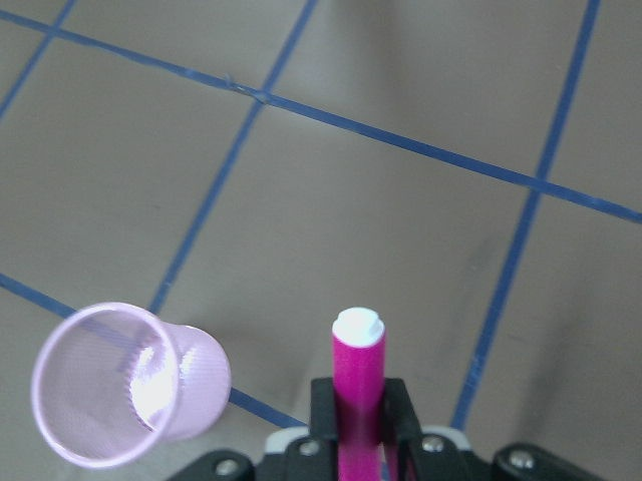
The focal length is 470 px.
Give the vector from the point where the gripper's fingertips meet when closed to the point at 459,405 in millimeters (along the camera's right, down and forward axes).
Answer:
(84, 58, 166)

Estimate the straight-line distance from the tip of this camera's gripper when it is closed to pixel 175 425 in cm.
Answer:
16.0

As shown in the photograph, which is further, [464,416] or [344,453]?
[464,416]

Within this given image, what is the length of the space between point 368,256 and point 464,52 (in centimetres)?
19.9

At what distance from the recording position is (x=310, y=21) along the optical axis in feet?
1.426

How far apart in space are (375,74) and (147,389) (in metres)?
0.320

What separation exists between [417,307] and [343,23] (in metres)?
0.267

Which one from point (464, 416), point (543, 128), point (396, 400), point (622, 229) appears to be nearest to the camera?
point (396, 400)

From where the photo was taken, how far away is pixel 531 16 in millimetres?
405

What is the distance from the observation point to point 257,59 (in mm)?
431

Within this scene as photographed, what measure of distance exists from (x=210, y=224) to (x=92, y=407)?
160mm

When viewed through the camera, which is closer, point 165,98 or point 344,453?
point 344,453

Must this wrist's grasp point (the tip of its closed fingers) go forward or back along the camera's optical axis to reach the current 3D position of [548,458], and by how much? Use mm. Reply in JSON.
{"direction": "back", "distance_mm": 55}

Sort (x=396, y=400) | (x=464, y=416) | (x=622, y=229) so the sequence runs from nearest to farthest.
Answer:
(x=396, y=400) → (x=464, y=416) → (x=622, y=229)

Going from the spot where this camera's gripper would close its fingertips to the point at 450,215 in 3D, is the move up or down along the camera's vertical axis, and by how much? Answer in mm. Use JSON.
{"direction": "up", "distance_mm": 77}

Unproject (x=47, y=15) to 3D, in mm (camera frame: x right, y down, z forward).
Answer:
(-287, -235, 483)

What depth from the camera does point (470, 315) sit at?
34.2 centimetres

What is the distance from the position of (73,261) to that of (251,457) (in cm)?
22.2

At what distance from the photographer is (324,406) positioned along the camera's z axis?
13.7cm

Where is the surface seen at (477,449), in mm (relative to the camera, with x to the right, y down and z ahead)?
(105, 142, 317)

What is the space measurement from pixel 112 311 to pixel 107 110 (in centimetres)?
24.2

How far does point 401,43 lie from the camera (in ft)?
1.361

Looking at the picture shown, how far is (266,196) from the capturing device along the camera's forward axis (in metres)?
0.391

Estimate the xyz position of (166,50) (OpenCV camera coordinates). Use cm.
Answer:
(-15.1, -18.3, 44.9)

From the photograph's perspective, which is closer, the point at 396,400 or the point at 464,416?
the point at 396,400

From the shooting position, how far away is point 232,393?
349 millimetres

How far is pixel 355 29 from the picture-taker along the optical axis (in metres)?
0.426
